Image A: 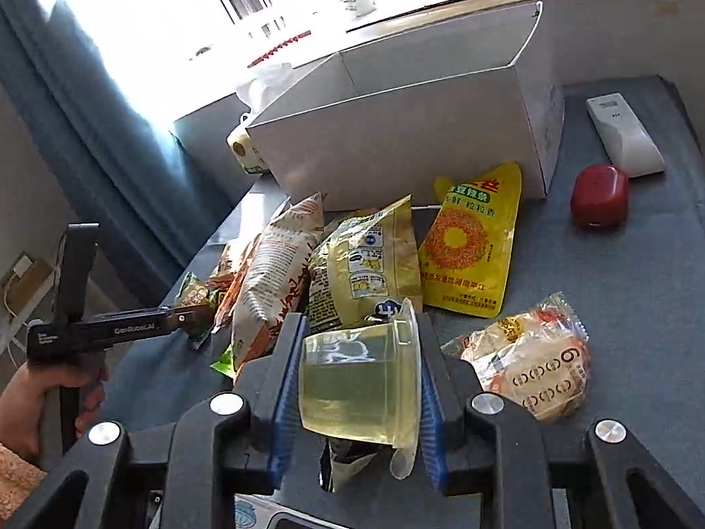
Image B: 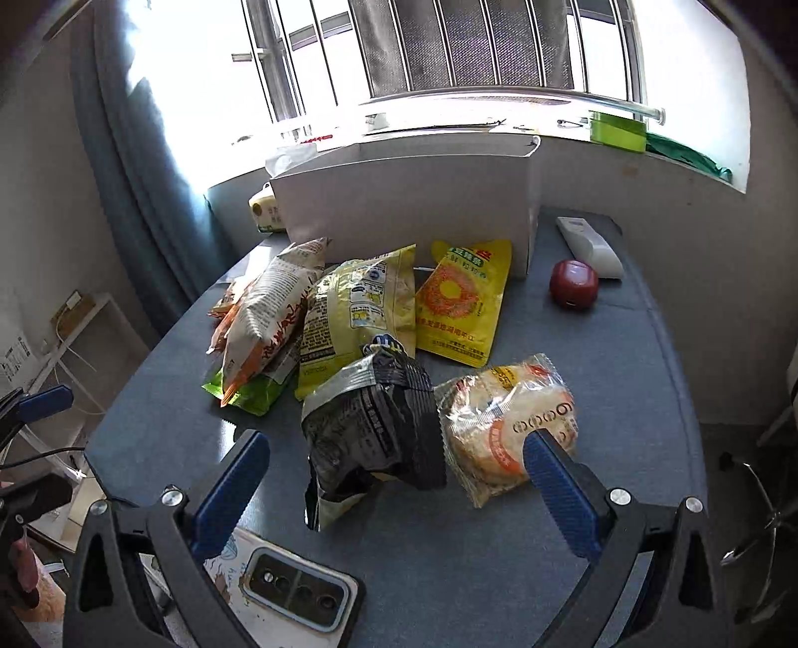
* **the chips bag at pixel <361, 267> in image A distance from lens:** 272 mm
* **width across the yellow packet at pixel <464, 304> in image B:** 67 mm
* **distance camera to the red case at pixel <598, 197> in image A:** 263 mm
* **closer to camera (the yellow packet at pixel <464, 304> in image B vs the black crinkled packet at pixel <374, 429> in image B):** the black crinkled packet
